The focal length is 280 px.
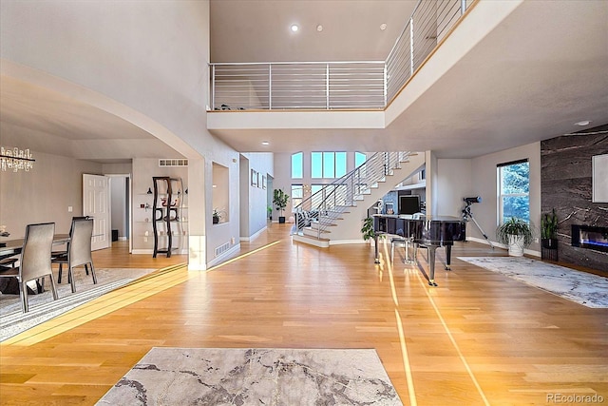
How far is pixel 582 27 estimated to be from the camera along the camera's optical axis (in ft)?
6.78

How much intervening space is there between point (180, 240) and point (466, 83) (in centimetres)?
641

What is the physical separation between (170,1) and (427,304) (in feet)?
16.9

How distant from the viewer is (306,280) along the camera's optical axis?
14.5 ft

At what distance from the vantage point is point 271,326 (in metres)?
2.85

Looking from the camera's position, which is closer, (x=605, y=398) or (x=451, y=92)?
(x=605, y=398)

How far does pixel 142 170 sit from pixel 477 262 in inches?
302

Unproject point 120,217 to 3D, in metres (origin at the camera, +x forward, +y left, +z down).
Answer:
(9.24, 5.96, 0.46)

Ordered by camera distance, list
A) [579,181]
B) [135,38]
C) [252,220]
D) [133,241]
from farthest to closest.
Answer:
1. [252,220]
2. [133,241]
3. [579,181]
4. [135,38]

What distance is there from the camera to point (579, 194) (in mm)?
5309

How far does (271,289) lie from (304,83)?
22.1 feet

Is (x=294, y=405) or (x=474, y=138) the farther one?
(x=474, y=138)

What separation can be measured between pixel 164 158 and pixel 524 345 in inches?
285

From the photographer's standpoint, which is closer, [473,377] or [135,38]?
[473,377]

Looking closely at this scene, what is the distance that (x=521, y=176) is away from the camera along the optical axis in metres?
6.82

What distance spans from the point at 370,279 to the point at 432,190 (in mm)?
3909

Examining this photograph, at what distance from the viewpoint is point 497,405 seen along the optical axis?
1.76 m

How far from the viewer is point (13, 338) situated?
104 inches

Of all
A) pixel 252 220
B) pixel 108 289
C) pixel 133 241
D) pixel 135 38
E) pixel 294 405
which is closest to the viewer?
pixel 294 405

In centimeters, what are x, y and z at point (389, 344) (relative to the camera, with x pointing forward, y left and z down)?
(248, -74, 123)

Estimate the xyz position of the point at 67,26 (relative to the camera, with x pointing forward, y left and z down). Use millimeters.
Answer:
(2260, 1873, -1402)

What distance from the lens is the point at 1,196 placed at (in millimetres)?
5039

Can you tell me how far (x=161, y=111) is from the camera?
11.9 feet
